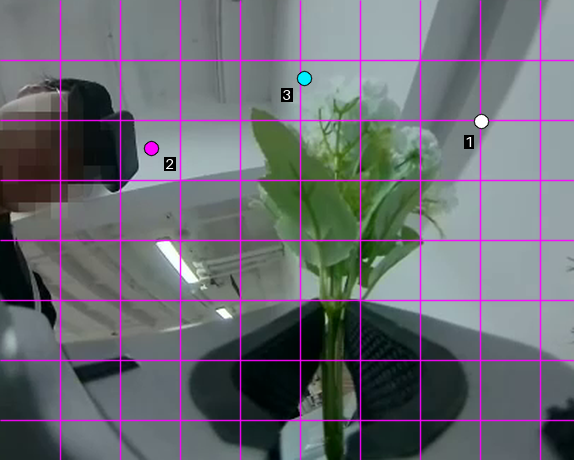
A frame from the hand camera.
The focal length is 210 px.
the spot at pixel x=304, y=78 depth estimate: 37.0 in
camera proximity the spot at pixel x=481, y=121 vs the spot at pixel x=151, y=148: the spot at pixel x=481, y=121
